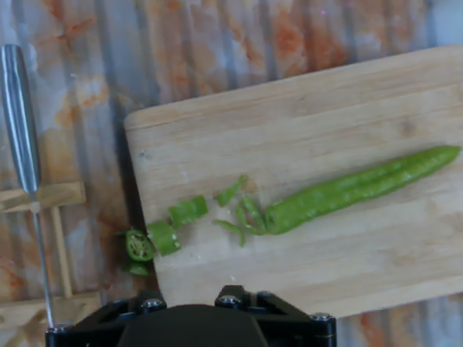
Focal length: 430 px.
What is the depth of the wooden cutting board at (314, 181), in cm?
42.3
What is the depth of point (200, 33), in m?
0.434
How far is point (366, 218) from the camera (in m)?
0.424
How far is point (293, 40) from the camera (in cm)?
43.4
